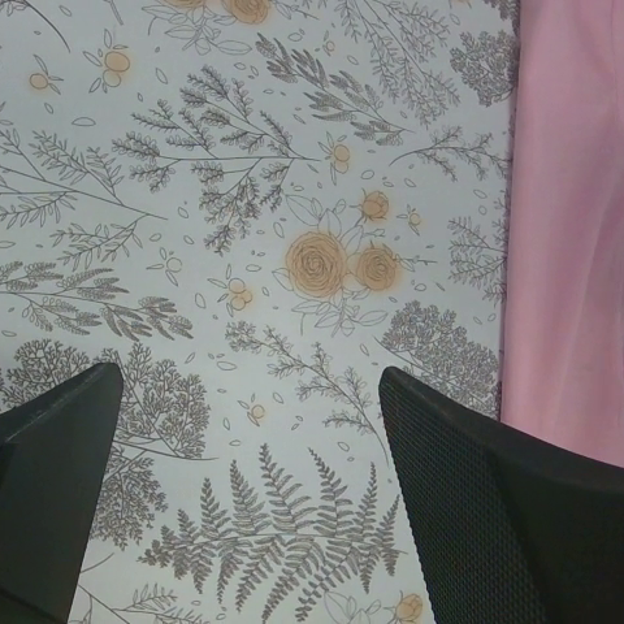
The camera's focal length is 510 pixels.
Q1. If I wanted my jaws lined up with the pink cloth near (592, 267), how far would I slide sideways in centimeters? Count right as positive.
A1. 25.1

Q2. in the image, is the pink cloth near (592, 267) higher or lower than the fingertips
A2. higher

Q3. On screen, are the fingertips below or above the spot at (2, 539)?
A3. above

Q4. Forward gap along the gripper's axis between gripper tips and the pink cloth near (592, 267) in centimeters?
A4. 18.5

